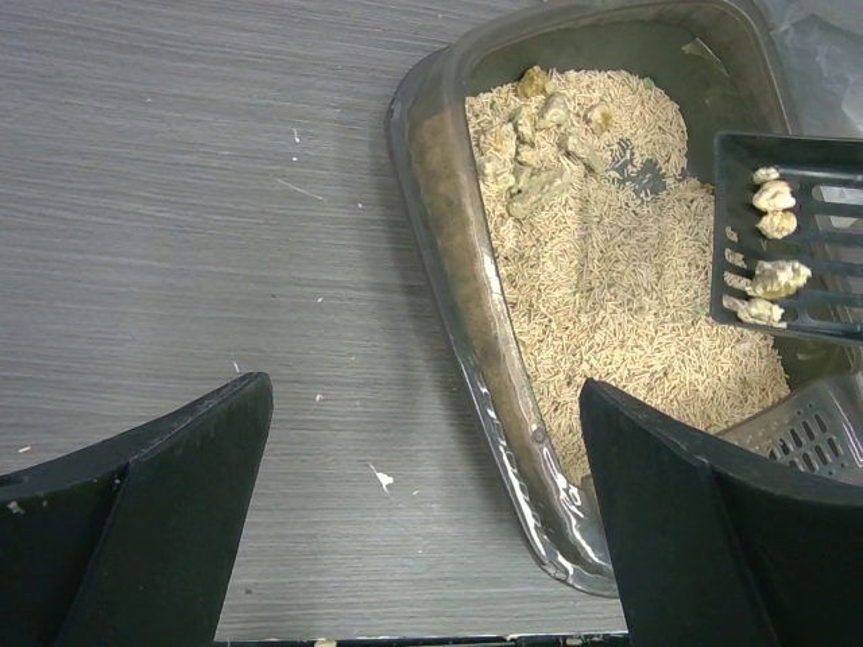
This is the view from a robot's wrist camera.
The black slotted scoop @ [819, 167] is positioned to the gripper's right.
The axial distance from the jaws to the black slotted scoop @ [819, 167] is 13.3 cm.
